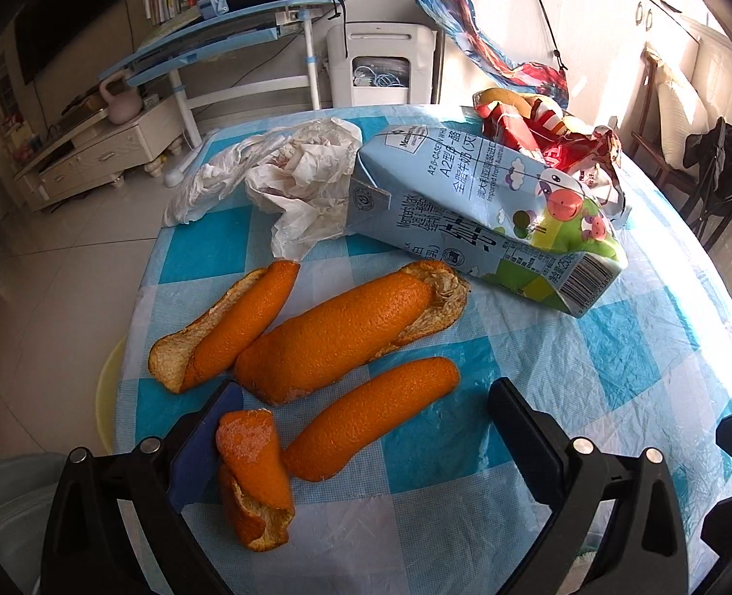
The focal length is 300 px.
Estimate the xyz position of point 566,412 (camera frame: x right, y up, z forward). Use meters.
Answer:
(0.088, -0.051, 0.104)

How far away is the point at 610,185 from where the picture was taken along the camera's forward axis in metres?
0.123

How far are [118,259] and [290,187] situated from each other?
3.398 ft

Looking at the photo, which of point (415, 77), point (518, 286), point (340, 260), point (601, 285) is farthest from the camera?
point (415, 77)

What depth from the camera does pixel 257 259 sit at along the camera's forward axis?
153 mm

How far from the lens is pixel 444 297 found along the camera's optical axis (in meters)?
0.120

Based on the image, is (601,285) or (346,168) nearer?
(601,285)

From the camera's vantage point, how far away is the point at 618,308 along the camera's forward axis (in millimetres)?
132

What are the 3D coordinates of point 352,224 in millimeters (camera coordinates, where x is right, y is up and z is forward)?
(-6, 33, 133)

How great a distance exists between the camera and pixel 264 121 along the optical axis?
253mm

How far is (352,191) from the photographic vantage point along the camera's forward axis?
120 mm

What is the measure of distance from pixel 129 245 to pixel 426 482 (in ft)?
3.723

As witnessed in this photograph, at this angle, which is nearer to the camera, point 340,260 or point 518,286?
point 518,286

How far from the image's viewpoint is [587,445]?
6.2 cm

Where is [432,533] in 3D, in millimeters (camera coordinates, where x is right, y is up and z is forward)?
(24, -85, 81)

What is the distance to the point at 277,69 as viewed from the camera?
980 mm

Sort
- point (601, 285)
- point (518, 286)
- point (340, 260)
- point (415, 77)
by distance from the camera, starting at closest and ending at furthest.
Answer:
point (601, 285) → point (518, 286) → point (340, 260) → point (415, 77)

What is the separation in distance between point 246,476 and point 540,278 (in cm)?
14.1

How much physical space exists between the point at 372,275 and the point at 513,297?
72 mm

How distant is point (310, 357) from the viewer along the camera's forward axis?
10.3 cm

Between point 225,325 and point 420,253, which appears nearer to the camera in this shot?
point 225,325

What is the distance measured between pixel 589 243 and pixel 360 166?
9.9 centimetres

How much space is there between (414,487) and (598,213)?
13.2cm
